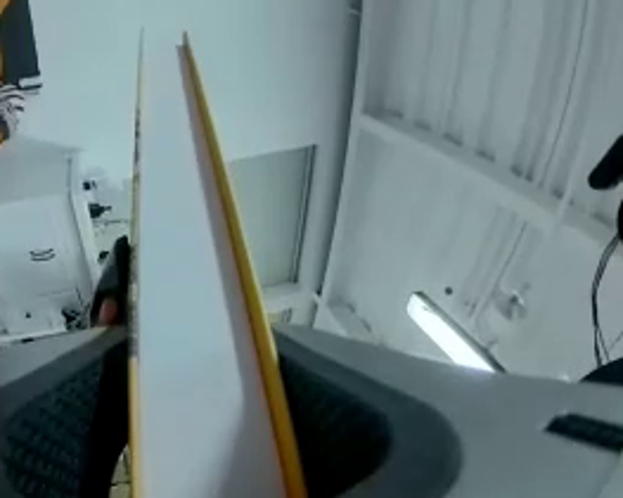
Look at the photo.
### Please report the distance between the lens and pixel x=406, y=397. (Unit: m)
0.09 m.

### depth from camera for pixel x=311, y=117
(Unit: m)
2.55 m.

### Ranking pixel x=489, y=110 and pixel x=60, y=41 by distance from the camera, which comes out farther?
Pixel x=489, y=110.

